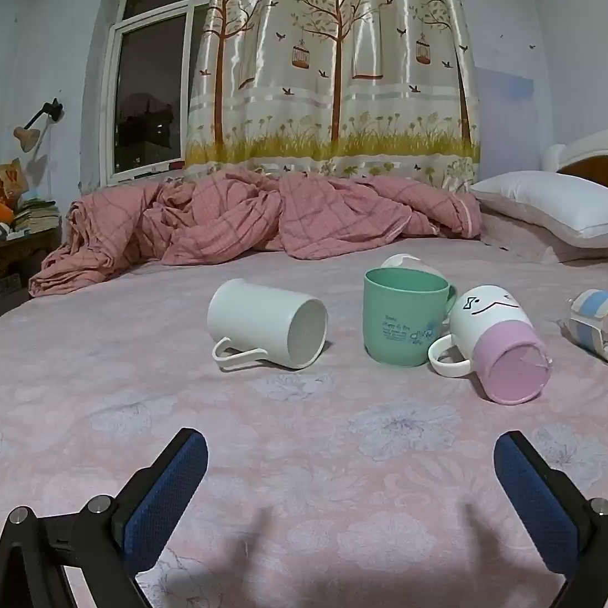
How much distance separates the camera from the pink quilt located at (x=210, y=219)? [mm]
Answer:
That's 934 mm.
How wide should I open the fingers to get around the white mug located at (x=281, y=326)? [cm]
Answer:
I'd estimate 7.4 cm.
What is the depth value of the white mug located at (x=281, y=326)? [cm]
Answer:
About 31.3 cm from the camera.
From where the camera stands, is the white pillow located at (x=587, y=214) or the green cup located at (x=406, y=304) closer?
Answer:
The green cup is in front.
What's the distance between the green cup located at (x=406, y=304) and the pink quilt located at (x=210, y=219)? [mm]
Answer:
~841 mm
